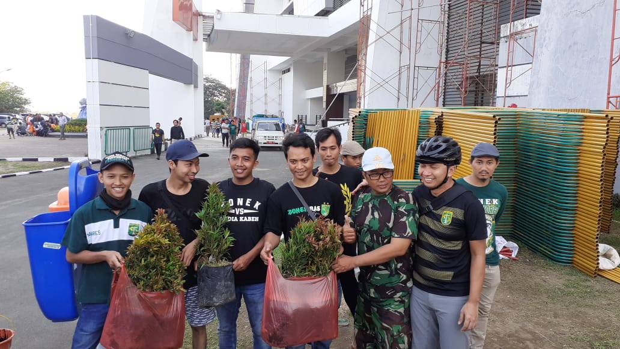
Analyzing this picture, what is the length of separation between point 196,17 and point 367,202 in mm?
31744

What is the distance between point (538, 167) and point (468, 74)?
11.9m

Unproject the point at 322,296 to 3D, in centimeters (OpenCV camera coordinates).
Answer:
(7, 69, 235)

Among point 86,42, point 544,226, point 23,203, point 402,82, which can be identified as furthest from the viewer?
point 402,82

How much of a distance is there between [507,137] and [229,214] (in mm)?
5550

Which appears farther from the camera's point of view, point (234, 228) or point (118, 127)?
point (118, 127)

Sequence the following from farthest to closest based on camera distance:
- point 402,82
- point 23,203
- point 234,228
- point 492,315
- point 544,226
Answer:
point 402,82 > point 23,203 > point 544,226 > point 492,315 > point 234,228

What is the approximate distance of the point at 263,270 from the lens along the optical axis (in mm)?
2850

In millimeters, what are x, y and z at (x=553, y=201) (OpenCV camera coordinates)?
(3491, 387, 5941)

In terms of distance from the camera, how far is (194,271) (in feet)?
9.41

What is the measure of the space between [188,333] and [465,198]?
2881 mm

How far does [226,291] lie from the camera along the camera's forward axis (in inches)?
102

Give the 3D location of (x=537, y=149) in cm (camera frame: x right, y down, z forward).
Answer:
(348, -38, 633)

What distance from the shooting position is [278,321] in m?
2.30

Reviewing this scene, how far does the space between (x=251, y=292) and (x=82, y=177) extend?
142 cm

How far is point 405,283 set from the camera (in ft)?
8.38

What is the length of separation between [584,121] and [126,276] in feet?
19.8

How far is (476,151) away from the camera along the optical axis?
3.44 m

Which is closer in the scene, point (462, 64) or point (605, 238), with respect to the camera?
point (605, 238)

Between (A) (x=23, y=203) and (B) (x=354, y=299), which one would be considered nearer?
(B) (x=354, y=299)

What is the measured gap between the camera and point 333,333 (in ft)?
7.79

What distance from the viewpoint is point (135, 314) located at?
230cm

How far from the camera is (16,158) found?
645 inches
